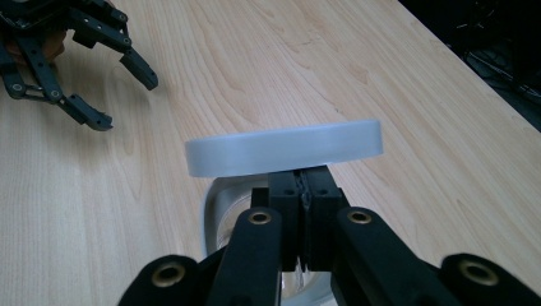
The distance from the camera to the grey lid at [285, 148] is 9 cm.
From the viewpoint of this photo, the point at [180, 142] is 28 cm away.
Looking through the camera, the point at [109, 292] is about 20 cm away.
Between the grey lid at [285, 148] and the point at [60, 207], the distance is 23 cm.
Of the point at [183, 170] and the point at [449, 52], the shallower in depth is the point at [183, 170].
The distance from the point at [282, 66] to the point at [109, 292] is 30 cm.
